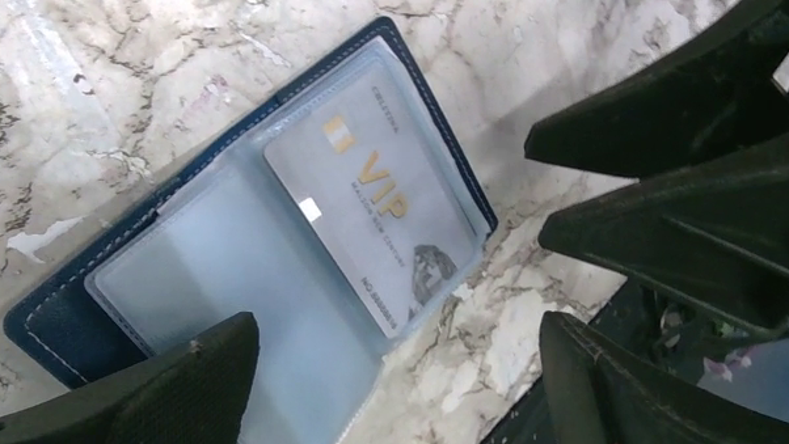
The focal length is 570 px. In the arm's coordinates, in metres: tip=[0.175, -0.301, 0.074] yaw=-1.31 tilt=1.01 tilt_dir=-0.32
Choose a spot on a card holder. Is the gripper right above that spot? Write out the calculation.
Card holder: at (59, 325)
Where the gripper would land: (301, 299)
Error right in the picture ≈ -0.069 m
Error up in the picture ≈ 0.002 m
Picture right, in the arm's axes = (cos(yaw), sin(yaw)) = (cos(-1.31), sin(-1.31)) = (0.258, -0.966)
Picture up, in the arm's axes = (-sin(yaw), cos(yaw)) = (0.966, 0.258)
Move = error right × picture right + error up × picture up = -0.069 × (0.258, -0.966) + 0.002 × (0.966, 0.258) = (-0.016, 0.067) m
Goal = tip + move = (0.175, -0.301) + (-0.016, 0.067) = (0.159, -0.234) m
Distance to move = √((-0.016)² + 0.067²) = 0.069 m
Lined up (within 0.02 m)? 0.069 ≥ 0.02, so no
